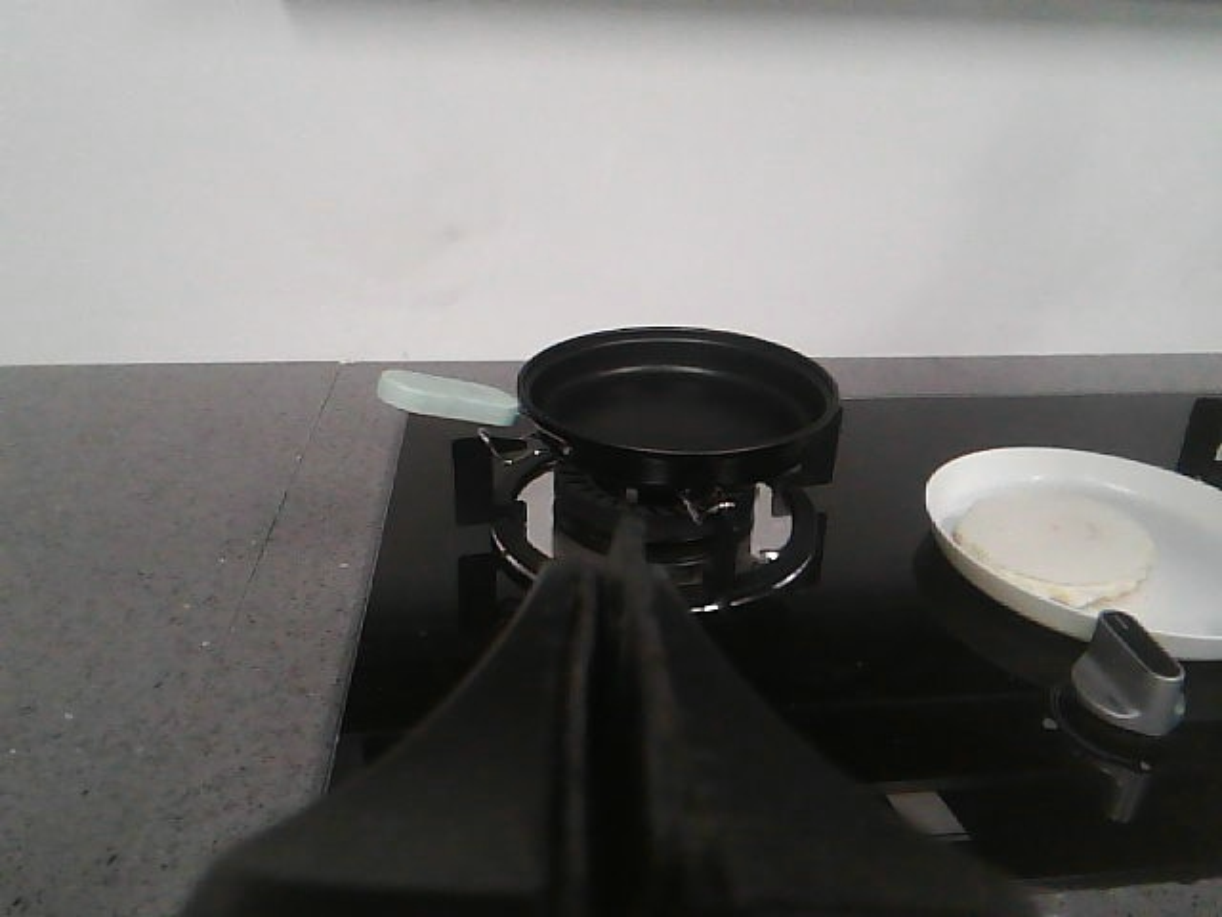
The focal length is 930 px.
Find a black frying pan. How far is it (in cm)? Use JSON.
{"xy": [684, 409], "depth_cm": 53.1}
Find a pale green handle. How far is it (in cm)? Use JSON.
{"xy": [417, 392], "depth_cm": 39.2}
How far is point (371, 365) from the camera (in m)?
0.746
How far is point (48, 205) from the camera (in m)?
0.673
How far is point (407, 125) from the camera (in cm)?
67.7
